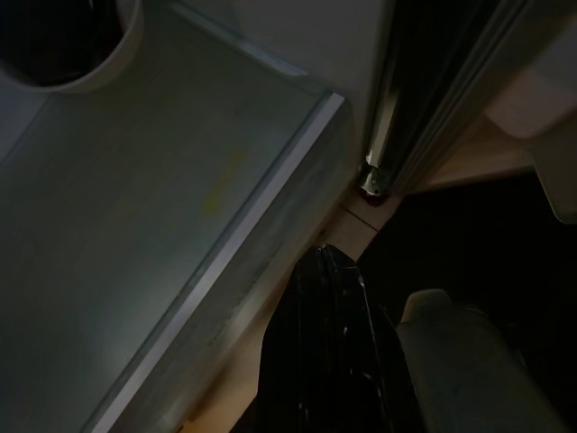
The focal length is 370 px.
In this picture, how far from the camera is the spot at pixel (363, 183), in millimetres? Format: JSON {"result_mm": 674}
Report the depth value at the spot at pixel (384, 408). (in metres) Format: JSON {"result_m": 0.063}
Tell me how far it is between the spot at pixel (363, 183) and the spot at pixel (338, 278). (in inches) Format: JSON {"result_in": 23.7}
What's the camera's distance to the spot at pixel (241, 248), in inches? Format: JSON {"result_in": 13.3}
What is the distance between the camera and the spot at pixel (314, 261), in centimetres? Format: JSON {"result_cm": 9.9}
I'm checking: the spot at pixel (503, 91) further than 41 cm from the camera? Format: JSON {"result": false}
